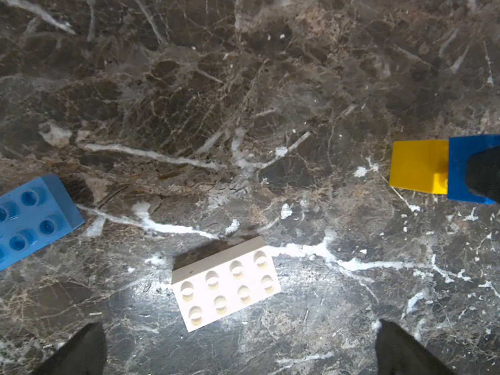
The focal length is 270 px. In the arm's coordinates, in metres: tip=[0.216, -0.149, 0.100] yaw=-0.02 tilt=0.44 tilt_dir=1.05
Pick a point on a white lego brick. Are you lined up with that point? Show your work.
White lego brick: pixel (233, 279)
Going straight down, the gripper lands at: (213, 260)
Error right in the picture ≈ 0.011 m
Error up in the picture ≈ -0.011 m
Picture right, in the arm's axes = (cos(yaw), sin(yaw)) = (cos(-0.02), sin(-0.02)) = (1.000, -0.020)
Picture up, in the arm's axes = (-sin(yaw), cos(yaw)) = (0.020, 1.000)
Move = error right * picture right + error up * picture up = 0.011 * (1.000, -0.020) + (-0.011) * (0.020, 1.000) = (0.011, -0.011) m
Goal = tip + move = (0.216, -0.149) + (0.011, -0.011) = (0.227, -0.160) m
Length of the move = sqrt(0.011^2 + (-0.011)^2) = 0.016 m
Lined up (within 0.02 m)? 0.016 < 0.02, so yes
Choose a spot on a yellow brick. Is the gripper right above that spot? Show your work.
Yellow brick: pixel (419, 159)
Going straight down, the gripper lands at: (213, 260)
Error right in the picture ≈ 0.136 m
Error up in the picture ≈ 0.059 m
Picture right, in the arm's axes = (cos(yaw), sin(yaw)) = (cos(-0.02), sin(-0.02)) = (1.000, -0.020)
Picture up, in the arm's axes = (-sin(yaw), cos(yaw)) = (0.020, 1.000)
Move = error right * picture right + error up * picture up = 0.136 * (1.000, -0.020) + 0.059 * (0.020, 1.000) = (0.137, 0.056) m
Goal = tip + move = (0.216, -0.149) + (0.137, 0.056) = (0.353, -0.093) m
Length of the move = sqrt(0.137^2 + 0.056^2) = 0.148 m
Lined up (within 0.02 m)? 0.148 >= 0.02, so no
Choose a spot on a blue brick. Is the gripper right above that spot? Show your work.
Blue brick: pixel (30, 216)
Going straight down, the gripper lands at: (213, 260)
Error right in the picture ≈ -0.098 m
Error up in the picture ≈ 0.032 m
Picture right, in the arm's axes = (cos(yaw), sin(yaw)) = (cos(-0.02), sin(-0.02)) = (1.000, -0.020)
Picture up, in the arm's axes = (-sin(yaw), cos(yaw)) = (0.020, 1.000)
Move = error right * picture right + error up * picture up = -0.098 * (1.000, -0.020) + 0.032 * (0.020, 1.000) = (-0.097, 0.034) m
Goal = tip + move = (0.216, -0.149) + (-0.097, 0.034) = (0.119, -0.115) m
Length of the move = sqrt((-0.097)^2 + 0.034^2) = 0.103 m
Lined up (within 0.02 m)? 0.103 >= 0.02, so no
